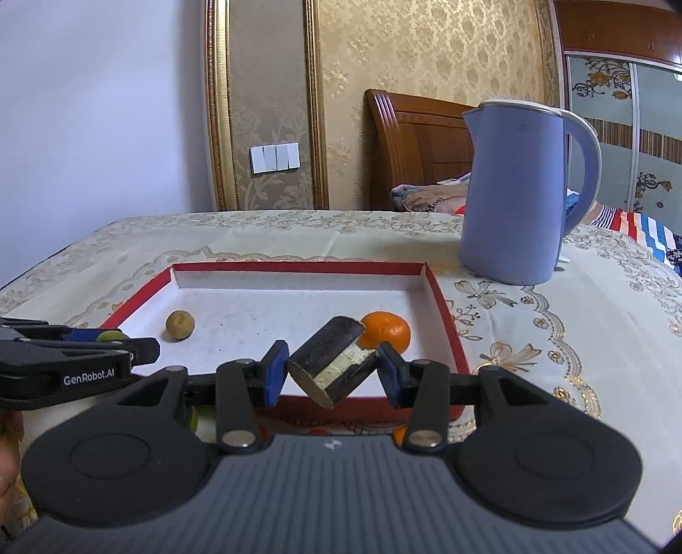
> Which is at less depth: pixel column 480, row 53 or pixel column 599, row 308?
pixel column 599, row 308
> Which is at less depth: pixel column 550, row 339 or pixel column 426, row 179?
pixel column 550, row 339
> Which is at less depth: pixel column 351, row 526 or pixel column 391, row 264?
pixel column 351, row 526
